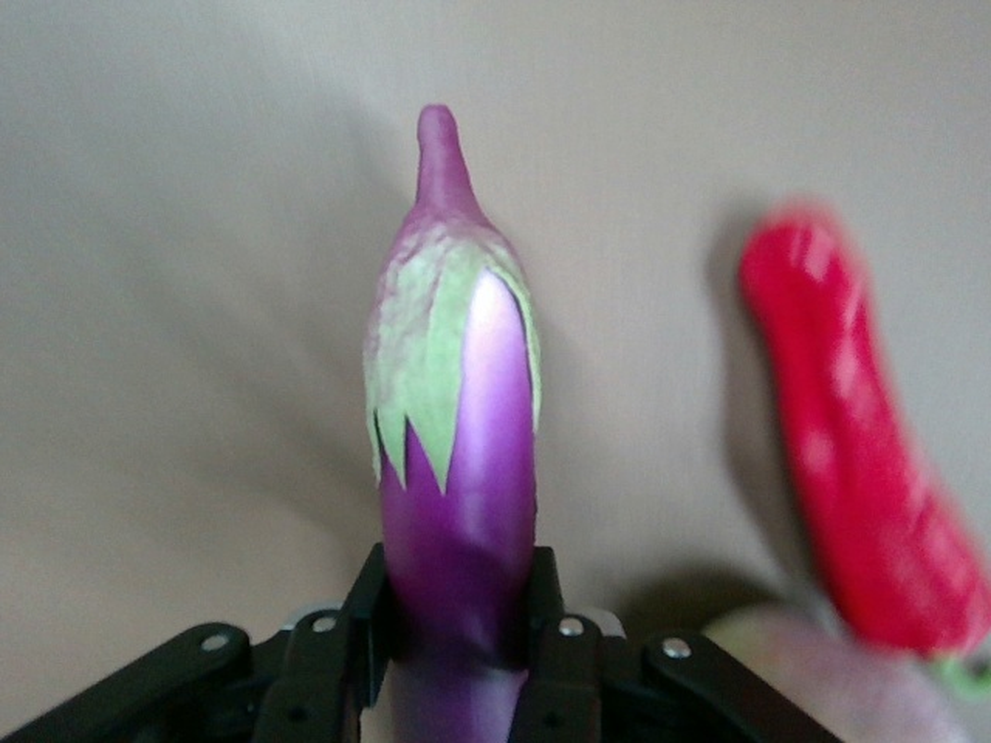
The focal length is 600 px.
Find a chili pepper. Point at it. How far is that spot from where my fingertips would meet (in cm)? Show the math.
Where the fingertips would meet: at (462, 605), depth ≈ 16.4 cm
Chili pepper: at (900, 561), depth ≈ 16.9 cm
Ahead = object depth - fingertip depth = 16.9 - 16.4 = 0.5 cm
Right of the fingertips ≈ 12.4 cm
Down from the fingertips ≈ -1.0 cm
Total distance = √(ahead² + right² + down²) = √(0.5² + 12.4² + (-1.0)²) = 12.5 cm
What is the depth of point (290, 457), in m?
0.18
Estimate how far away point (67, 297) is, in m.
0.17
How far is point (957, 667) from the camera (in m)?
0.20
